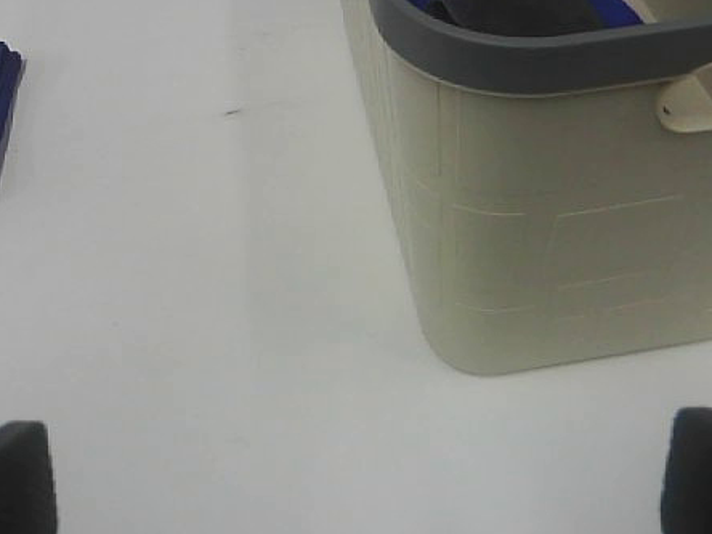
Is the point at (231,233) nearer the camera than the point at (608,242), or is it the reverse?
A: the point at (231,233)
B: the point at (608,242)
B
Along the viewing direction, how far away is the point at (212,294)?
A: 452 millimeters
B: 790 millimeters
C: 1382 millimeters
A
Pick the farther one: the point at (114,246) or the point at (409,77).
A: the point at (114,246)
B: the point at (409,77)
A
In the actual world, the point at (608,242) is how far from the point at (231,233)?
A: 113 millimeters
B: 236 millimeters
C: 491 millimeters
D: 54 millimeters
B
